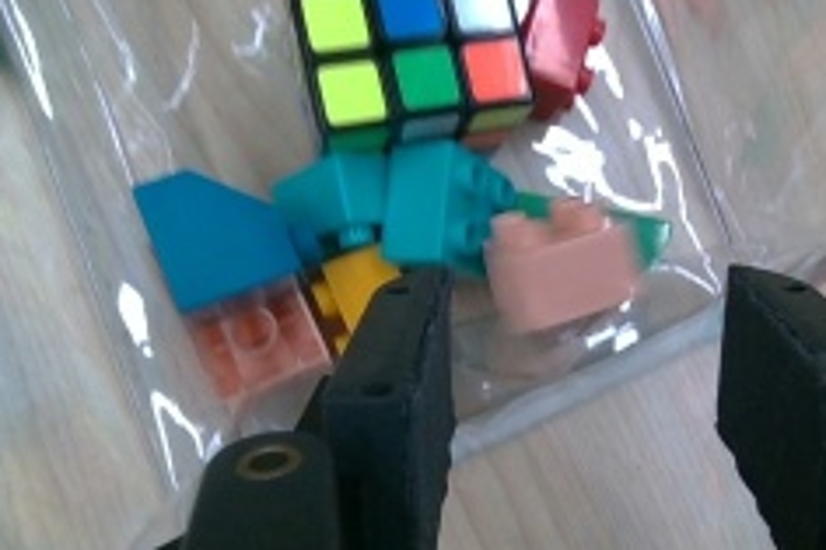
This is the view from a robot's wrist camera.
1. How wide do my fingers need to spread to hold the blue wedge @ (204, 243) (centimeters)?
2.8 centimeters
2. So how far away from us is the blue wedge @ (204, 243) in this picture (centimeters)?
17.2 centimeters
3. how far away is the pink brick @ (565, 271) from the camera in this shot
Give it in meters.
0.201 meters
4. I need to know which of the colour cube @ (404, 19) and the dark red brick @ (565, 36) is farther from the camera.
the dark red brick
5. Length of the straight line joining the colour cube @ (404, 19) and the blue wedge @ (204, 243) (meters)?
0.072 meters
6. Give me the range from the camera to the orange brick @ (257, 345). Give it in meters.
0.204 meters
